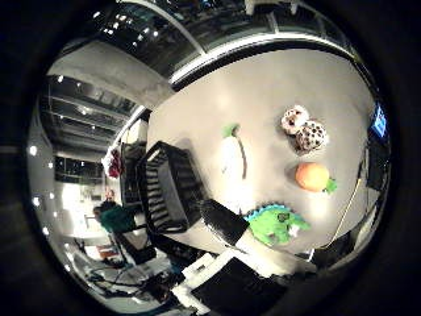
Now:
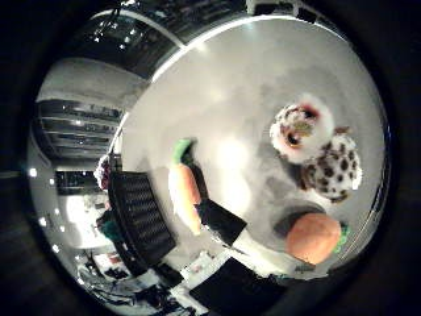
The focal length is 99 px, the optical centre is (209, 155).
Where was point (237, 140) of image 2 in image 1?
[263, 126]
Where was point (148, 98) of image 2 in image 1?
[188, 94]
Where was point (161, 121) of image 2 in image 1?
[206, 112]
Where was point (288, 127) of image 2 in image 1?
[289, 118]
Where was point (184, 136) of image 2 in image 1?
[229, 123]
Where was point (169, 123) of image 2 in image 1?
[214, 114]
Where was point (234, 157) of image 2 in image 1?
[262, 135]
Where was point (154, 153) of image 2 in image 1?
[198, 134]
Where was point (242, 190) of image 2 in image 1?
[267, 152]
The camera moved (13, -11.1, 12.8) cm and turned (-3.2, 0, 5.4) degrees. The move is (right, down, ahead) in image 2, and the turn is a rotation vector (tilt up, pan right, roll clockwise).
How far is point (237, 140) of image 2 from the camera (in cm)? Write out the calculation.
In image 1: (263, 126)
Lens distortion: too large to triangulate
Estimated depth ≈ 18.7 cm
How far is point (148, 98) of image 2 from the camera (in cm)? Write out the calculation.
In image 1: (188, 94)
Lens distortion: too large to triangulate
Estimated depth ≈ 38.9 cm
